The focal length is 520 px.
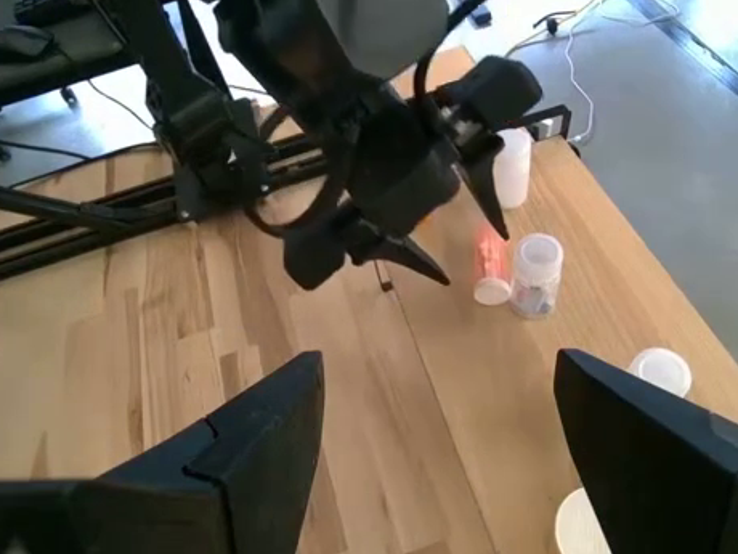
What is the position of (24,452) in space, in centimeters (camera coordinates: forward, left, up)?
(54.9, 35.4, -18.0)

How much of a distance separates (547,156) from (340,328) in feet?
0.901

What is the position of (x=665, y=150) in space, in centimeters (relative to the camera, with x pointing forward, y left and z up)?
(174.5, -103.1, 44.1)

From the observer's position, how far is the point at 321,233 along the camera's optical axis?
13.45 inches

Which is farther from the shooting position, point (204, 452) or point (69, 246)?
point (69, 246)

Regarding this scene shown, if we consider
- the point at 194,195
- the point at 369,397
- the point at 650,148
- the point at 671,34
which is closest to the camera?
the point at 369,397

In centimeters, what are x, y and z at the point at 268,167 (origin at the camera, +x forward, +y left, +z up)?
(70.9, 13.4, 14.7)

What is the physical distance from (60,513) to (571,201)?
0.445 meters

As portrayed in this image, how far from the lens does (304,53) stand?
0.254m

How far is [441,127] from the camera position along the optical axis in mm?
297

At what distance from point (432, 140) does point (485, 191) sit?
72 mm

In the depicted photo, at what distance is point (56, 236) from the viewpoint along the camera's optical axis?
0.708 m

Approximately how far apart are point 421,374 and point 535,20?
2.247 metres

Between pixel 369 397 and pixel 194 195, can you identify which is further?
pixel 194 195

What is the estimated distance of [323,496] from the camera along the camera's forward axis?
18.65 inches

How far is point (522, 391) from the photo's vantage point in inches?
13.73

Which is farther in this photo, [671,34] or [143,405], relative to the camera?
[671,34]

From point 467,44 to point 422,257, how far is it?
7.095 ft

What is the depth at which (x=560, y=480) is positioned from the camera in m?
0.313

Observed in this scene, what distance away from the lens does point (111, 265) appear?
2.219 ft

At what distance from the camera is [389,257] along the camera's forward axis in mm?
349

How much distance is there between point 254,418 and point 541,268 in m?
0.309

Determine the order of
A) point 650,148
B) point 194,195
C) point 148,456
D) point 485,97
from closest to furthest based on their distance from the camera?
point 148,456 → point 485,97 → point 194,195 → point 650,148
